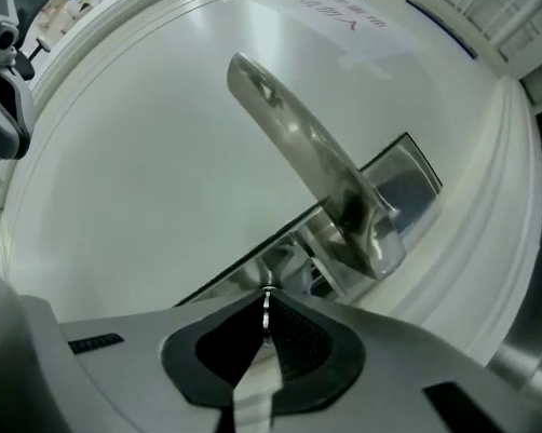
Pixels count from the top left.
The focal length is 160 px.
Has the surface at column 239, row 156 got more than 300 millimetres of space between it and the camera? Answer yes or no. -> no
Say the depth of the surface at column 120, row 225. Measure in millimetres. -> 132
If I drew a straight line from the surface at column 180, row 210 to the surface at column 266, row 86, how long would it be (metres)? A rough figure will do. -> 0.12
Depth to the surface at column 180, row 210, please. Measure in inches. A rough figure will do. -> 5
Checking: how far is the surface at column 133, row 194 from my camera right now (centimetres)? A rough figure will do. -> 13
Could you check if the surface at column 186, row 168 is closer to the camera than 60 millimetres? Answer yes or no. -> no
